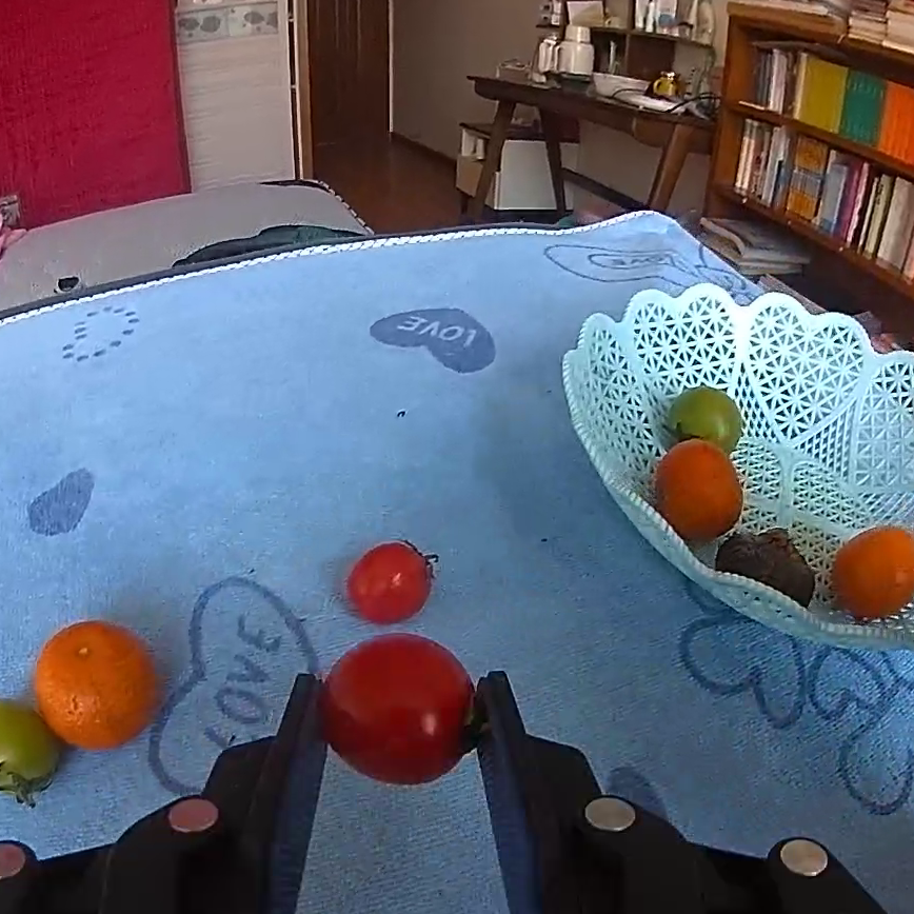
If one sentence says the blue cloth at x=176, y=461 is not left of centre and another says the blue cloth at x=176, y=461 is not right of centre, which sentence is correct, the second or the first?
the second
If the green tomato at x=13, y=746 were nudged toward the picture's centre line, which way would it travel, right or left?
right
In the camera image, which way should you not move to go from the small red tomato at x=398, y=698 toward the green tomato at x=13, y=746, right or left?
right
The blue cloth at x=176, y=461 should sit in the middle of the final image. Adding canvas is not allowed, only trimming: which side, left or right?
right
